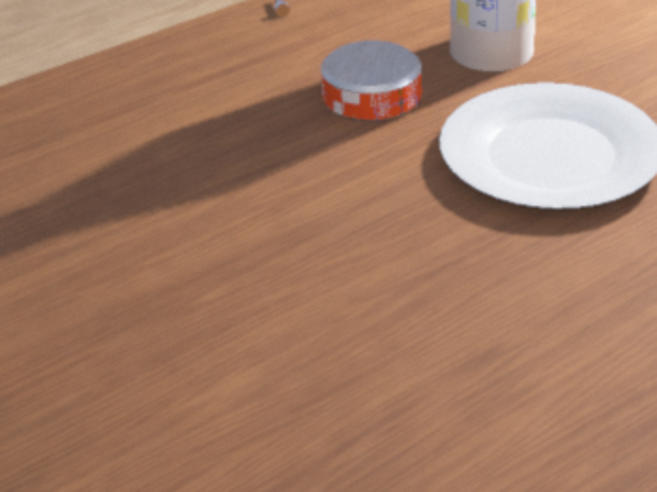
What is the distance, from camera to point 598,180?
0.994 meters

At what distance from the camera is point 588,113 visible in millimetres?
1064

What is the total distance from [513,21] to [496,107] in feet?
0.304

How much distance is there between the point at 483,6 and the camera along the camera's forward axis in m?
1.105

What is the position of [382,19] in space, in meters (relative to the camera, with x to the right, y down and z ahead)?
(0.051, -0.215, 1.228)

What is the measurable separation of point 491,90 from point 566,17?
154mm

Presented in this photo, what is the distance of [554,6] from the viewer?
1234mm

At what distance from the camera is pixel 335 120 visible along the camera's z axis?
1091 millimetres

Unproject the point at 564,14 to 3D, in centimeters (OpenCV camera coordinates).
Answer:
(22.5, -22.3, 122.1)

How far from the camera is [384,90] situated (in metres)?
1.065

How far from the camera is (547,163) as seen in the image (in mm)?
1018

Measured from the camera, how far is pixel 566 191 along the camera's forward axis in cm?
97.8

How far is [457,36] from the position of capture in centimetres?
114.3

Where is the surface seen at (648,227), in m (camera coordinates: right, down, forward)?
(0.239, -0.014, 0.952)

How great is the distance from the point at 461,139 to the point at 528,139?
0.057 metres
